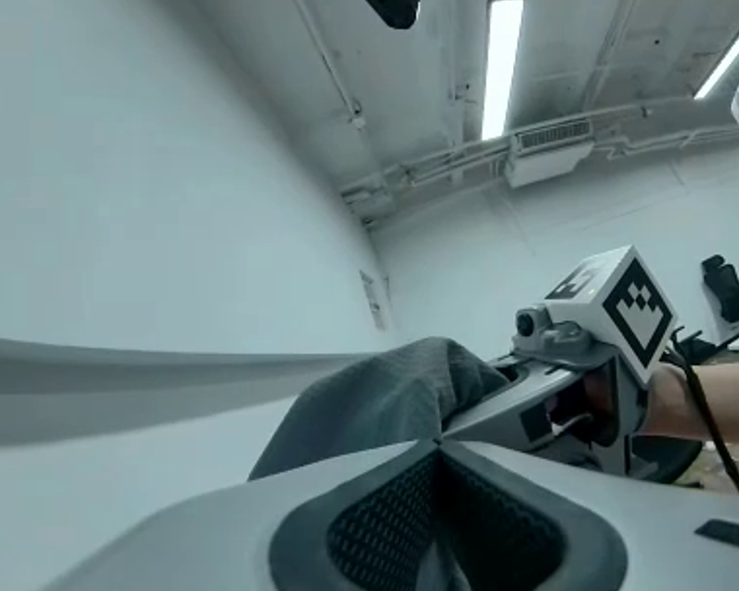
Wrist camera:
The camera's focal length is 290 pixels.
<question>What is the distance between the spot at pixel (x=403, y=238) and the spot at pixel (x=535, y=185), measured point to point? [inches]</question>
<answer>63.0</answer>
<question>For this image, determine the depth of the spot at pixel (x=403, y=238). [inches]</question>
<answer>124.6</answer>
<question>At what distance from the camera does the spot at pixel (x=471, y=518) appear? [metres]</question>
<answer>0.078</answer>
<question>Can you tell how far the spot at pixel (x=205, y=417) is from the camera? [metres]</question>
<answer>0.808</answer>
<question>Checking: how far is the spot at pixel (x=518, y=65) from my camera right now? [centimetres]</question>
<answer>181.6</answer>
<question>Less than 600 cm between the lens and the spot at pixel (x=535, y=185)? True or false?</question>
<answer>True.</answer>
